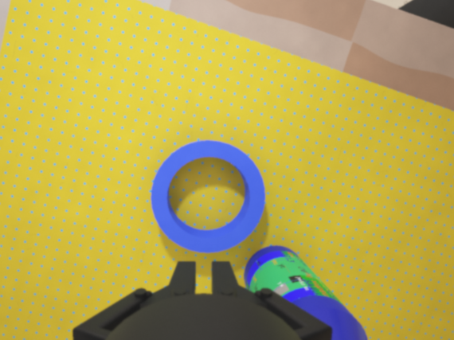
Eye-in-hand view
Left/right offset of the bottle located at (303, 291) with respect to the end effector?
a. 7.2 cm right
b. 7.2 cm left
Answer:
a. 7.2 cm right
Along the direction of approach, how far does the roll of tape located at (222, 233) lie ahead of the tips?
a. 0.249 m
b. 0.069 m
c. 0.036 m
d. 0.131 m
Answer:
d. 0.131 m
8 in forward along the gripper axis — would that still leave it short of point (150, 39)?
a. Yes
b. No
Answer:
b. No
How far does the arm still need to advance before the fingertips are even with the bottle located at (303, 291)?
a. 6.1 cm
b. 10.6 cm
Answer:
a. 6.1 cm
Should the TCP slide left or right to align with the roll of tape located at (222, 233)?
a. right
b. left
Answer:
a. right
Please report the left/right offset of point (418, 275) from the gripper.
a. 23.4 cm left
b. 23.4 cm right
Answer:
b. 23.4 cm right
